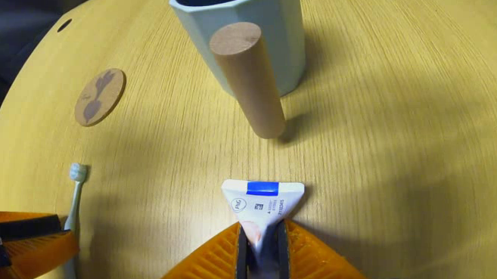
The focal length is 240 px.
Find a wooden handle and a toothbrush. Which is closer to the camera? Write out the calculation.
Wooden handle: pixel (237, 45), depth ≈ 8.3 cm
Toothbrush: pixel (79, 170), depth ≈ 17.4 cm
Depths: 8.3 < 17.4
Closer to the camera: wooden handle
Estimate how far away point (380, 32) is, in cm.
19.7
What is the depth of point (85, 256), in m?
0.144
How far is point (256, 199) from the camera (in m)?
0.140
